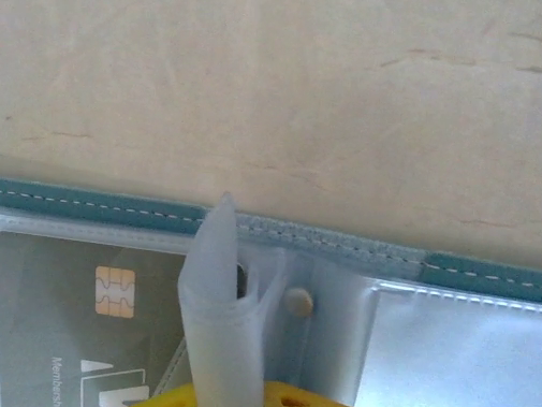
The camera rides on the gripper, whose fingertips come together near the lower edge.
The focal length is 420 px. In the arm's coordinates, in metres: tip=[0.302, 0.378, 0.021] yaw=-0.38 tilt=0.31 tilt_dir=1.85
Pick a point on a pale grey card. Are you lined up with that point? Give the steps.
Pale grey card: pixel (82, 320)
Going straight down, the gripper lands at: (233, 405)
Offset right in the picture ≈ -0.036 m
Offset up in the picture ≈ 0.016 m
Picture right, in the arm's axes = (cos(yaw), sin(yaw)) = (cos(-0.38), sin(-0.38)) = (0.929, -0.371)
Picture up, in the arm's axes = (-sin(yaw), cos(yaw)) = (0.371, 0.929)
Move = offset right × picture right + offset up × picture up = -0.036 × (0.929, -0.371) + 0.016 × (0.371, 0.929) = (-0.028, 0.028) m
New position = tip + move = (0.302, 0.378) + (-0.028, 0.028) = (0.274, 0.406) m
Distance to move = √((-0.028)² + 0.028²) = 0.040 m
Lined up (within 0.02 m)? 0.040 ≥ 0.02, so no
